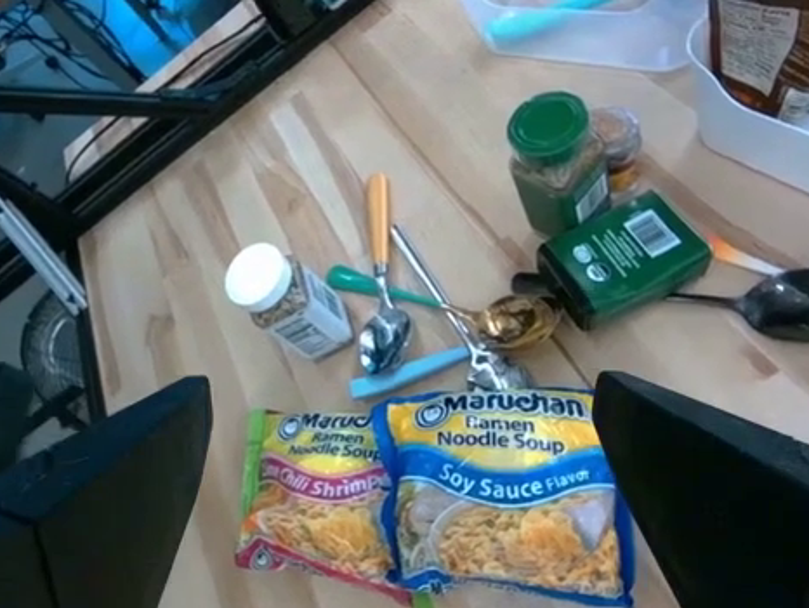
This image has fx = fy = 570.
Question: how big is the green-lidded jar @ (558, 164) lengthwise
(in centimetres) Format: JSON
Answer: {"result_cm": 8}

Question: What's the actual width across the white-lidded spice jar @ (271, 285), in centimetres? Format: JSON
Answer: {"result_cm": 5}

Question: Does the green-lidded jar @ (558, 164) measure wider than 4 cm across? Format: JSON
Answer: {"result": true}

